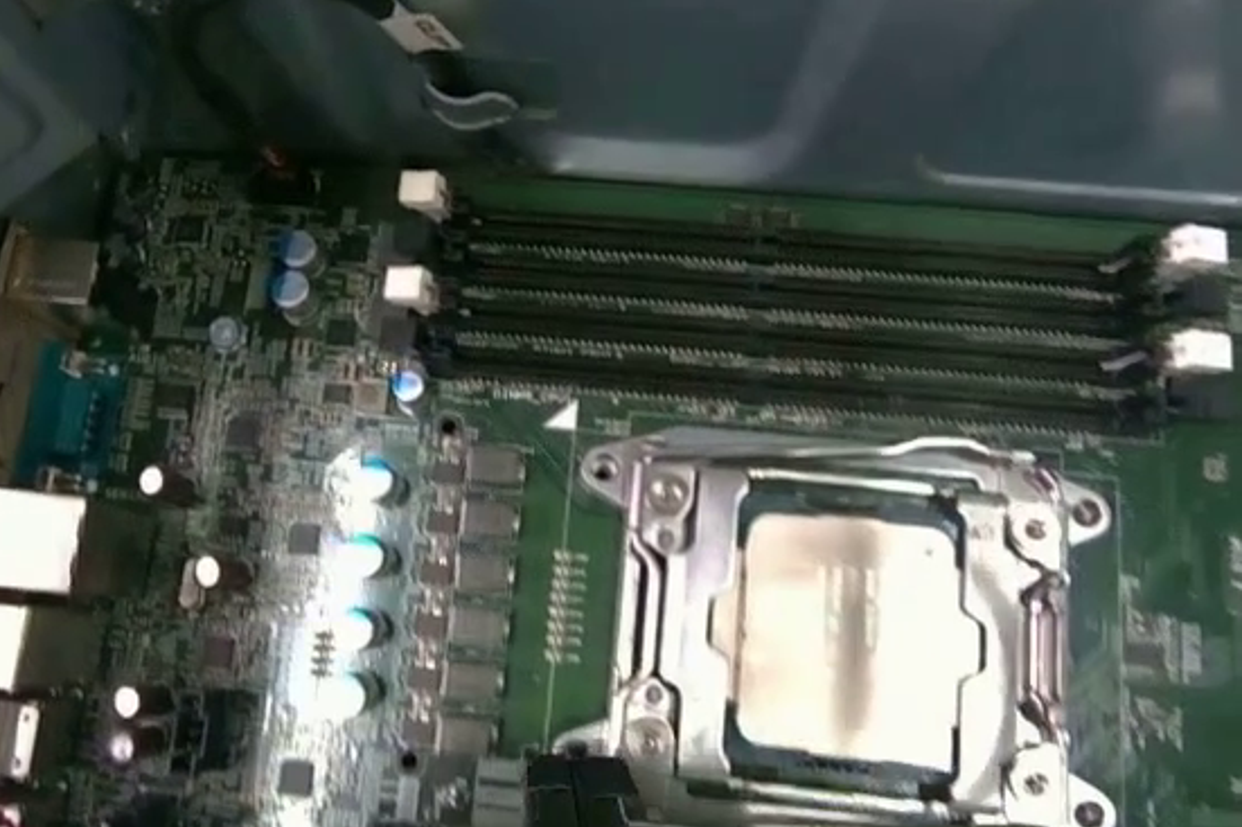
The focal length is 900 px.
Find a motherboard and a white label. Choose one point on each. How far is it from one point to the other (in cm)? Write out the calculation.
Motherboard: at (819, 508), depth ≈ 17.4 cm
White label: at (418, 34), depth ≈ 15.7 cm
Offset in the image plane ≈ 11.4 cm
Depth offset = 17.4 − 15.7 = 1.7 cm
Total distance = √(offset in the image plane² + depth offset²) = √(11.4² + 1.7²) = 11.5 cm
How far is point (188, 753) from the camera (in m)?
0.170
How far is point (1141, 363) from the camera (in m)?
0.171
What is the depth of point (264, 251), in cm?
19.7
